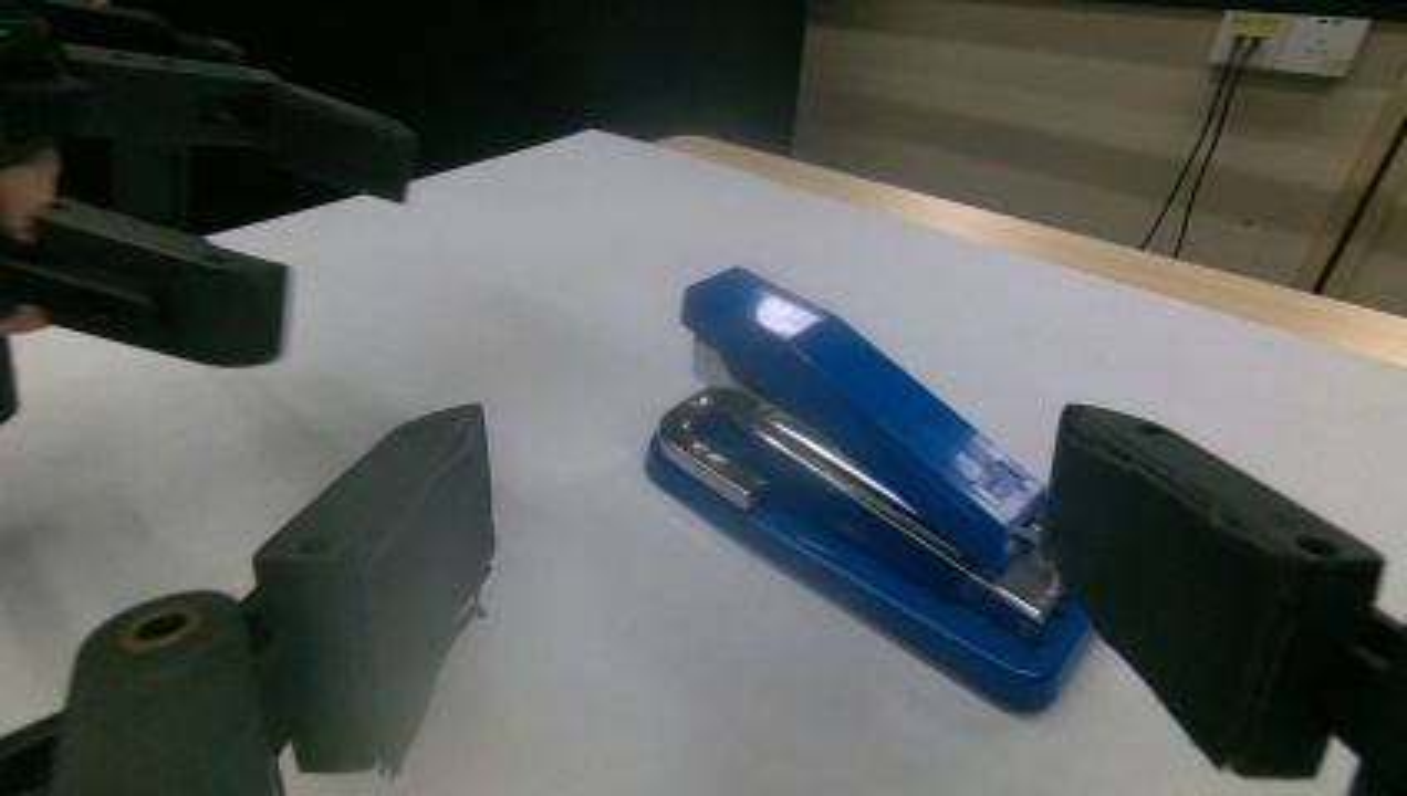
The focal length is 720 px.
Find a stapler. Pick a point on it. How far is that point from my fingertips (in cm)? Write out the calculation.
Where the fingertips would meet: pixel (759, 439), depth ≈ 11.2 cm
Stapler: pixel (817, 456), depth ≈ 19.9 cm
Ahead = object depth − fingertip depth = 19.9 − 11.2 = 8.7 cm
Right of the fingertips ≈ 2.3 cm
Down from the fingertips ≈ 1.0 cm
Distance = √(ahead² + right² + down²) = √(8.7² + 2.3² + 1.0²) = 9.1 cm
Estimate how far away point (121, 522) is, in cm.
22.2
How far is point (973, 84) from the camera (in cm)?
134.4
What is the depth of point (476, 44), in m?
0.80
